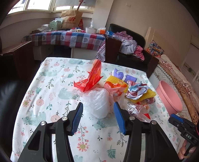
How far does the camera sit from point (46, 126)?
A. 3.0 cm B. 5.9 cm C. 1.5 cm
B. 5.9 cm
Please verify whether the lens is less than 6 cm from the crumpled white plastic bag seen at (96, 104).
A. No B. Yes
A. No
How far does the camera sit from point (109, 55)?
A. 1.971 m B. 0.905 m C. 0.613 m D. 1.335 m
B. 0.905 m
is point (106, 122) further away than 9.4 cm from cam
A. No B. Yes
B. Yes
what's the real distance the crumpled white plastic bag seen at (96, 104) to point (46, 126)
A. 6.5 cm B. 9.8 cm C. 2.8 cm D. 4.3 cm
B. 9.8 cm
